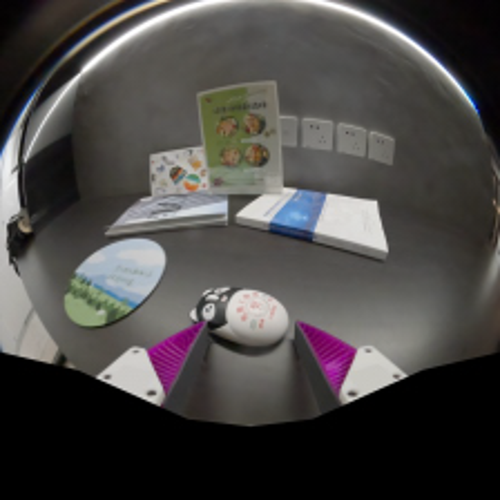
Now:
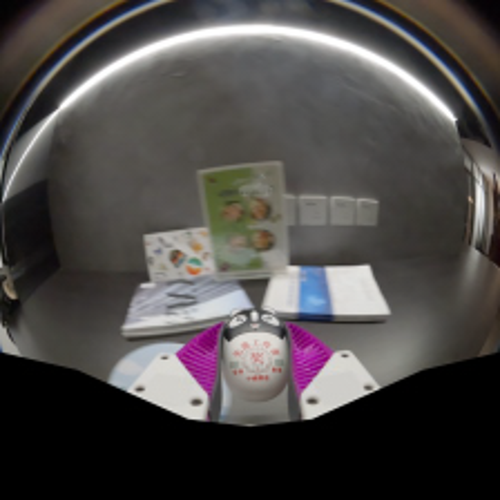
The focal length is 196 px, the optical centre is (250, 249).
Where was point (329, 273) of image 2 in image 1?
[327, 198]
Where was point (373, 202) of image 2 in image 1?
[388, 138]
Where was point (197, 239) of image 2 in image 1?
[197, 157]
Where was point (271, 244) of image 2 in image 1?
[264, 159]
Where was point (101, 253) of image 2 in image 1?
[115, 178]
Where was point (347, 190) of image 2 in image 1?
[356, 120]
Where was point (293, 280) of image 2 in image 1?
[284, 198]
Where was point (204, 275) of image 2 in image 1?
[199, 191]
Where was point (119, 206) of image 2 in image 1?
[132, 134]
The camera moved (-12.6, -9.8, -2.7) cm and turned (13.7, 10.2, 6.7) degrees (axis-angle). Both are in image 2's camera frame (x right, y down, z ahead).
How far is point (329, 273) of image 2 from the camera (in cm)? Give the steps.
Match in image 1: (327, 198)
Lens distortion: too large to triangulate
Depth by eye ≈ 52.6 cm
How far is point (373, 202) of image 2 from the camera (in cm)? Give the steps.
Match in image 1: (388, 138)
Lens distortion: too large to triangulate
Depth by eye ≈ 54.8 cm
